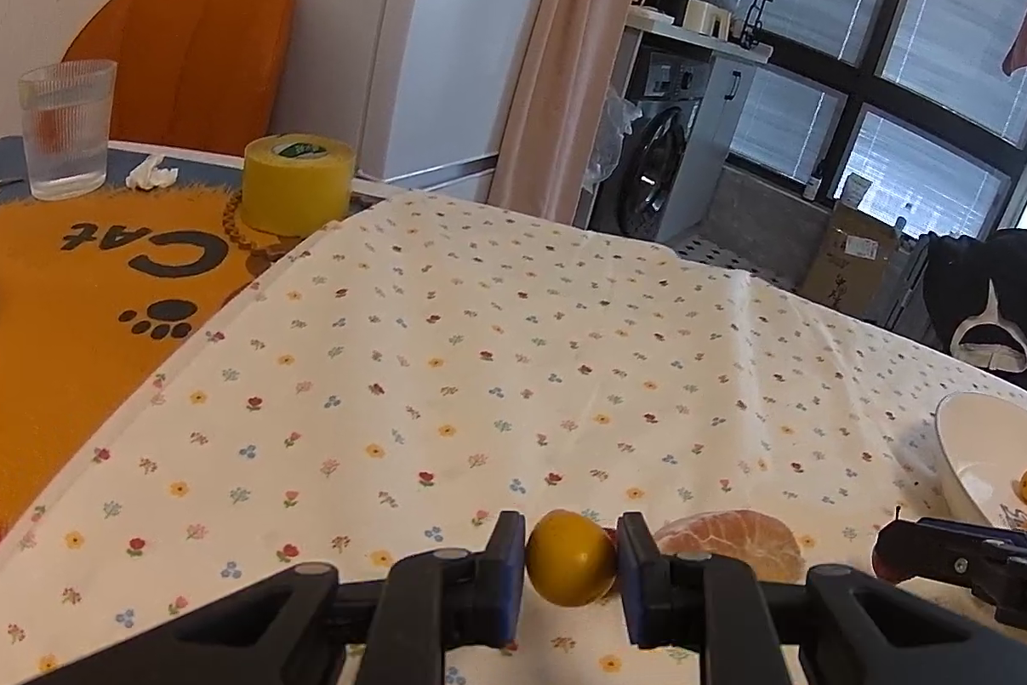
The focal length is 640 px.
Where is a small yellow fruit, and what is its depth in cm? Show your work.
Pixel: (569, 551)
Opposite edges: (549, 601), (590, 520)
Size in pixels = sqrt((590 - 549)**2 + (601 - 520)**2) = 91 px
Real size ~ 2.0 cm
Distance = focal length * real size / size in pixels = 640 * 2.0 / 91 = 14.1 cm
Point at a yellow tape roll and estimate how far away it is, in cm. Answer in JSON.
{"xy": [294, 179], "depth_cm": 37.1}
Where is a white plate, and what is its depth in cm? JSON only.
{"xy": [995, 440], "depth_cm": 36.6}
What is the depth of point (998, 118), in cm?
208.5
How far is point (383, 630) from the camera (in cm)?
7.7
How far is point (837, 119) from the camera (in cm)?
246.7
